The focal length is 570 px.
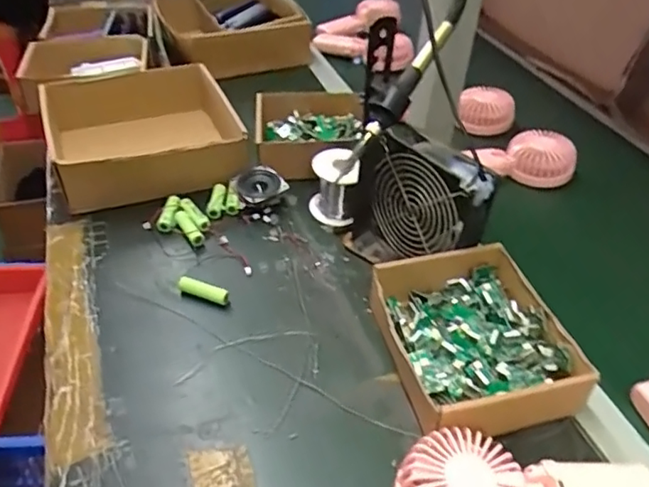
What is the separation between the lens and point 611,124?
2.695 feet

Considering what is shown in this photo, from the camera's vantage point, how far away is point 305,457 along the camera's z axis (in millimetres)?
430

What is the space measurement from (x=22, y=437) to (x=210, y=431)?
21.49 inches

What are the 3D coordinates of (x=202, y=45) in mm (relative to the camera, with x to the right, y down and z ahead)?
(-194, -314, 924)

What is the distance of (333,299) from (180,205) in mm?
208

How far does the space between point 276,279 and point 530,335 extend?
24.6 cm

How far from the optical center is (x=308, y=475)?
41.8 centimetres

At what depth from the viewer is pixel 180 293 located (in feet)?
1.83

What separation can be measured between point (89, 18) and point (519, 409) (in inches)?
39.46

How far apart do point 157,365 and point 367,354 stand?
18.3 cm

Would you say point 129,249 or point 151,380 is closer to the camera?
point 151,380

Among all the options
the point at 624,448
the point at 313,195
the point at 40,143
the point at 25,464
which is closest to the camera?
the point at 624,448

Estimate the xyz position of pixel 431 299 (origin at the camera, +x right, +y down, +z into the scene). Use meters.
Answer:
(0.100, 0.053, 0.529)

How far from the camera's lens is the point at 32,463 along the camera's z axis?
895 mm

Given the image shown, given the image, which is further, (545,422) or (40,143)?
(40,143)

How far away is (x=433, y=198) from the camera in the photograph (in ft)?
1.72

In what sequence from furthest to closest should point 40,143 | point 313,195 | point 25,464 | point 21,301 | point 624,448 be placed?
point 40,143 → point 21,301 → point 25,464 → point 313,195 → point 624,448

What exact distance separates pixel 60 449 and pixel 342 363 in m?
0.23

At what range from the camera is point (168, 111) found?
2.704 ft

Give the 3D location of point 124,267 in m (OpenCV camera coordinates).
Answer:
(-0.202, 0.025, 0.584)

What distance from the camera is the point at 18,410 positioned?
880 mm

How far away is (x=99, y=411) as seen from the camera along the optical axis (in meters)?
0.46

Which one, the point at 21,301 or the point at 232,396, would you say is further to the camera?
the point at 21,301
